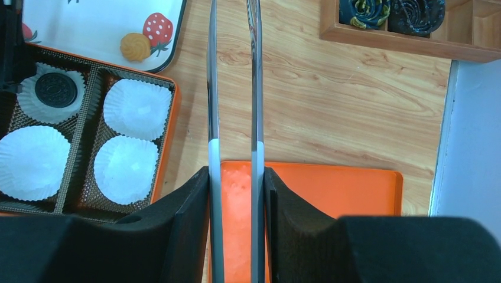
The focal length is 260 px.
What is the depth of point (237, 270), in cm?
38.2
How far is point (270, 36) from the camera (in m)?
0.408
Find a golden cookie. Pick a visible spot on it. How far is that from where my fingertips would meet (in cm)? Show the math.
Where the fingertips would meet: pixel (238, 173), depth ≈ 14.9 cm
Golden cookie: pixel (134, 43), depth ≈ 36.0 cm
Ahead = object depth − fingertip depth = 36.0 − 14.9 = 21.1 cm
Right of the fingertips ≈ -15.5 cm
Down from the fingertips ≈ -15.7 cm
Total distance = √(ahead² + right² + down²) = √(21.1² + (-15.5)² + (-15.7)²) = 30.5 cm
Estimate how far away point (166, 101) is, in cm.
35.6
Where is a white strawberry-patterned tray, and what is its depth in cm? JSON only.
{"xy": [78, 26], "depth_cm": 35.0}
